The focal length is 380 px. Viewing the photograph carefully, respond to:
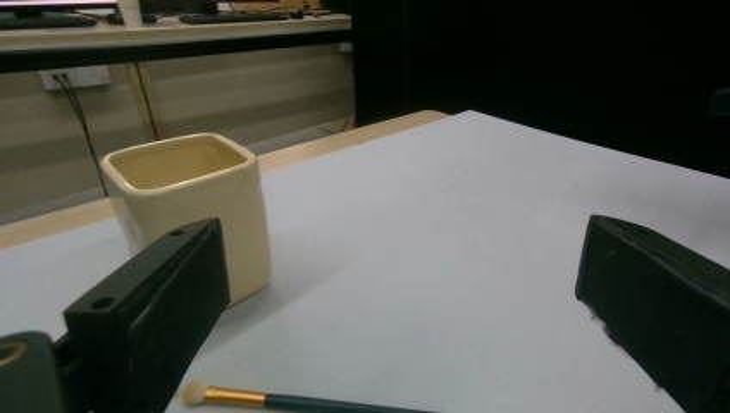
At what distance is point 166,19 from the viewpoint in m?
1.477

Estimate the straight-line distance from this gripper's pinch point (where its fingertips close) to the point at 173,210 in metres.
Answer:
0.158

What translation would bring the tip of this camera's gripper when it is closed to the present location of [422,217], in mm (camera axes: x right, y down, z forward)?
(51, 4, 283)

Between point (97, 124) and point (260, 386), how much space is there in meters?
1.347

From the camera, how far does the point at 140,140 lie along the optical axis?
4.396 feet

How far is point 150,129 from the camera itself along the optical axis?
1.354 metres

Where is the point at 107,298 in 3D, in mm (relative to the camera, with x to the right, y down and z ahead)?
(-40, 14, 57)

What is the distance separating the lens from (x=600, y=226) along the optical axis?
0.076 m

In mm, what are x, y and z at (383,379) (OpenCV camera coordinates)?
(11, 108, 233)

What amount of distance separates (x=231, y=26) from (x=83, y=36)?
46.6 centimetres

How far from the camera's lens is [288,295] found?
11.58 inches

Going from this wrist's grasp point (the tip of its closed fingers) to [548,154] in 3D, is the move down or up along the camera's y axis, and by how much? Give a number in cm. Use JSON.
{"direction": "up", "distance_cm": 8.5}

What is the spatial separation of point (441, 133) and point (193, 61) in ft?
3.797

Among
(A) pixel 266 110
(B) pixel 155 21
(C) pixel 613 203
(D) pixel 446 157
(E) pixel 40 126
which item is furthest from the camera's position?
(A) pixel 266 110

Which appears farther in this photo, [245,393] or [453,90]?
[453,90]

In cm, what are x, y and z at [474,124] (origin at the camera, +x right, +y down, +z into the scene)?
(19.3, -14.5, 66.3)

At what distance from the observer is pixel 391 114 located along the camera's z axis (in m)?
1.643

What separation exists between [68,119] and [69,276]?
3.724ft

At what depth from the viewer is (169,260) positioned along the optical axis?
2.71 inches

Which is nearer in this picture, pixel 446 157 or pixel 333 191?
pixel 333 191

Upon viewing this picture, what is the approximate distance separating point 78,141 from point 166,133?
0.281 m

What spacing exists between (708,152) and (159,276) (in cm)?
117.9

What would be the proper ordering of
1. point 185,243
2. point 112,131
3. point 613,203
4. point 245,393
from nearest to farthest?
point 185,243
point 245,393
point 613,203
point 112,131

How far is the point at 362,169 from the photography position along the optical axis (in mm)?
497

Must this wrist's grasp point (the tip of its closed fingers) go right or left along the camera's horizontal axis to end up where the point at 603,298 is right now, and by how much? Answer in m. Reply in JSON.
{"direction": "right", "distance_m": 0.039}

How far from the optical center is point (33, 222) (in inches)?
16.10

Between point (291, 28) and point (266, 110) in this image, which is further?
point (266, 110)
